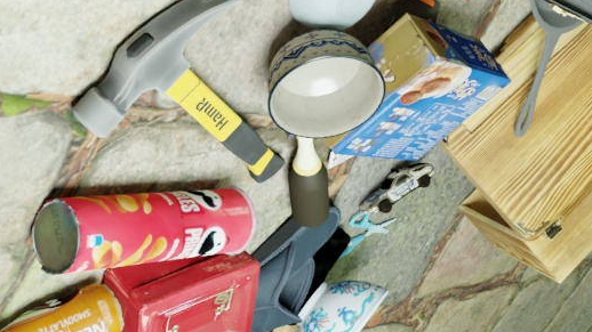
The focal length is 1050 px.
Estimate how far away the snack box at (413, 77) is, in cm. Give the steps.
Edge pixels: (335, 155), (475, 39)
Real size parallel to the image plane ≈ 20.0 cm
Apparent size = √((475 - 335)² + (155 - 39)²) = 182 px
Distance from the camera = focal length · real size / apparent size = 1050 · 20.0 / 182 = 115.4 cm
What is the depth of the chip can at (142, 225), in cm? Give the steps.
Edge pixels: (33, 239), (252, 214)
Real size parallel to the image plane ≈ 21.3 cm
Apparent size = √((252 - 33)² + (239 - 214)²) = 220 px
Distance from the camera = focal length · real size / apparent size = 1050 · 21.3 / 220 = 101.7 cm
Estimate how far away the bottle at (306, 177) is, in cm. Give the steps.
Edge pixels: (307, 137), (310, 227)
Real size parallel to the image plane ≈ 10.1 cm
Apparent size = √((310 - 307)² + (227 - 137)²) = 90 px
Distance from the camera = focal length · real size / apparent size = 1050 · 10.1 / 90 = 117.8 cm
